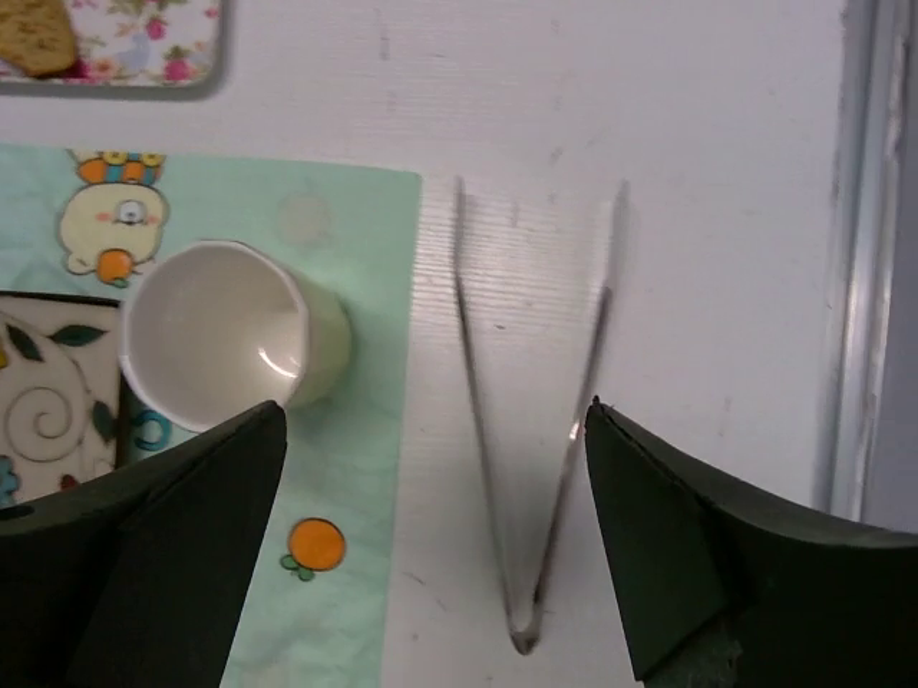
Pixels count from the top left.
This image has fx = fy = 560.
How much left-right adjustment before the fingers are lined up with the thin metal utensil (cm)? Number only. Count right as positive.
+4.7

How far the fingers are from the bread (cm)? Number only.
38.5

